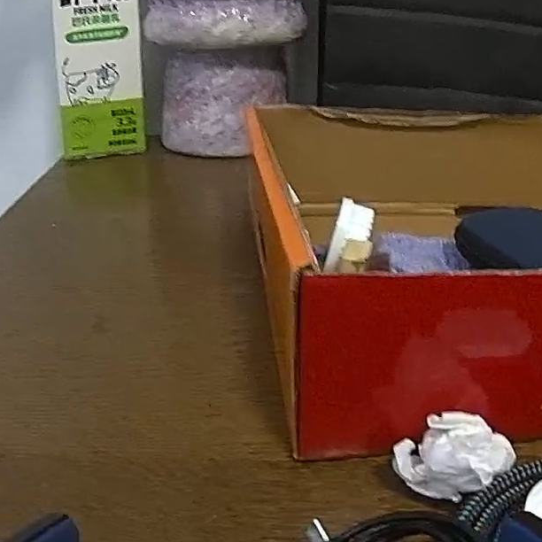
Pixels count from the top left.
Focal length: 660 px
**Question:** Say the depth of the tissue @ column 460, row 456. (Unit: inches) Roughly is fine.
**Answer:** 7

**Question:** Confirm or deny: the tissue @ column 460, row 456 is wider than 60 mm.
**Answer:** No

